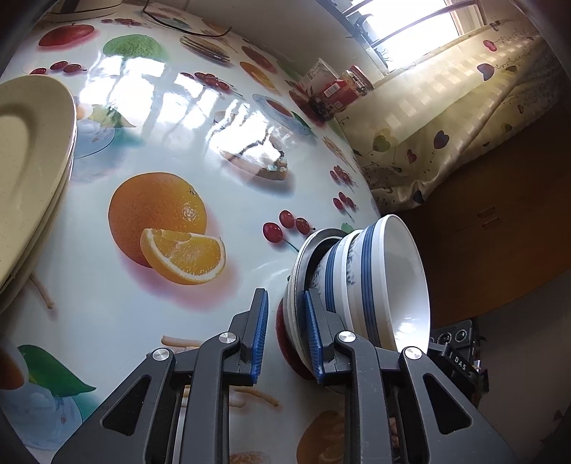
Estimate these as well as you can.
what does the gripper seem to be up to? picking up or placing dishes
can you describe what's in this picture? a black gripper is reaching over a table with a shiny fruit-print covering, right by some round dishes, including a white one with blue stripes. there's a stack of pale plates on the left and a jar near the far edge. a light curtain with heart shapes hangs by a bright window in the background.
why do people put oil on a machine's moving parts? it cuts down friction so the parts move smoothly and wear out more slowly.
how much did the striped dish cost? there's no way to tell its price from the photo.
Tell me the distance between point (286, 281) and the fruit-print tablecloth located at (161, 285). 9.6 cm
